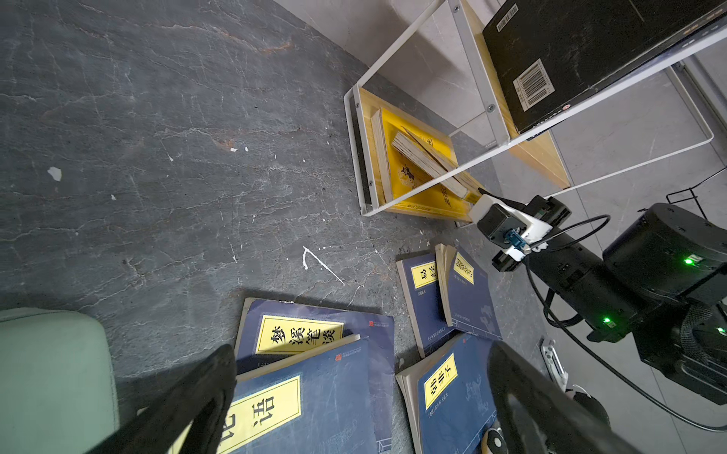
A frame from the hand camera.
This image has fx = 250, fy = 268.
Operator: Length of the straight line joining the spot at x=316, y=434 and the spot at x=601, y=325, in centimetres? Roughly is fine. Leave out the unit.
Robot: 29
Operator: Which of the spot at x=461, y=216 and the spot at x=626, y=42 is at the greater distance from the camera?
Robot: spot at x=461, y=216
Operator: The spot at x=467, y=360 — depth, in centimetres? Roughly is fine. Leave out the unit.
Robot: 39
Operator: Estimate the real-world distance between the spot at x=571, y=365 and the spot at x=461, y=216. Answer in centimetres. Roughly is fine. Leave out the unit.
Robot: 60
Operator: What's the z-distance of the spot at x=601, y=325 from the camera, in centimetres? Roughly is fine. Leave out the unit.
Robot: 25
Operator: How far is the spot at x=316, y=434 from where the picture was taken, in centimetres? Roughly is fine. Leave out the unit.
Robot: 22
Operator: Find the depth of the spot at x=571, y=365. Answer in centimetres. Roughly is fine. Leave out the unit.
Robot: 71
